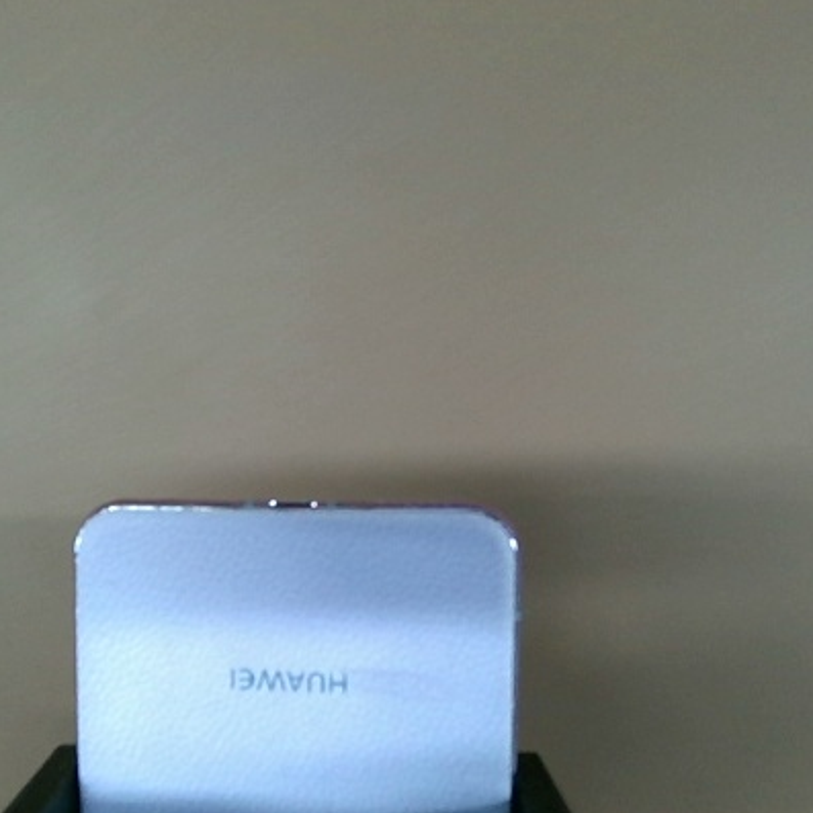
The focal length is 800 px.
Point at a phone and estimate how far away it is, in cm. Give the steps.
Location: (297, 666)
Endpoints: (78, 740), (512, 740)
Span in the image = 512 - 78 = 434 px
Physical span ~ 7.3 cm
Depth = focal length * physical span / span in the image = 800 * 7.3 / 434 = 13.5 cm
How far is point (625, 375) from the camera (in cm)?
20.6
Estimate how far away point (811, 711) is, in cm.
21.9
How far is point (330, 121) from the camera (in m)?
0.194
